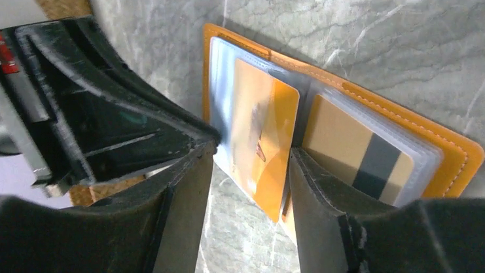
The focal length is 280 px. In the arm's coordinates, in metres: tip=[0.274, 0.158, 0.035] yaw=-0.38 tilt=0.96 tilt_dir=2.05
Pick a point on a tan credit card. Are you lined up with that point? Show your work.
Tan credit card: pixel (266, 99)
Spot straight below the gripper: (265, 144)
Offset right in the picture: about 0.003 m
Offset up in the picture: about 0.026 m
Picture right, in the arm's axes = (cos(yaw), sin(yaw)) = (cos(-0.38), sin(-0.38)) = (0.929, -0.371)
Picture up, in the arm's axes = (-sin(yaw), cos(yaw)) = (0.371, 0.929)
Move = offset right * picture right + offset up * picture up = 0.003 * (0.929, -0.371) + 0.026 * (0.371, 0.929) = (0.012, 0.023) m
Target = tip + move = (0.274, 0.158) + (0.012, 0.023) = (0.286, 0.181) m
Length of the move = sqrt(0.012^2 + 0.023^2) = 0.026 m
Lined up (within 0.02 m)? 0.026 >= 0.02, so no
